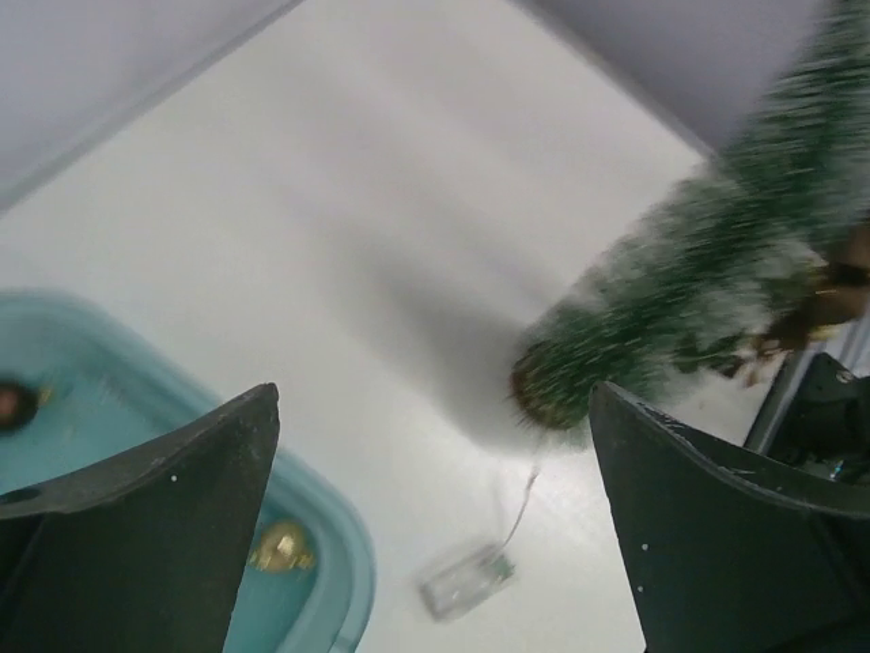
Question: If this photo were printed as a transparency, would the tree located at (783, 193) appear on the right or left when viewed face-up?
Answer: right

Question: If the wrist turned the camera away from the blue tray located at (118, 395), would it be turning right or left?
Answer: right

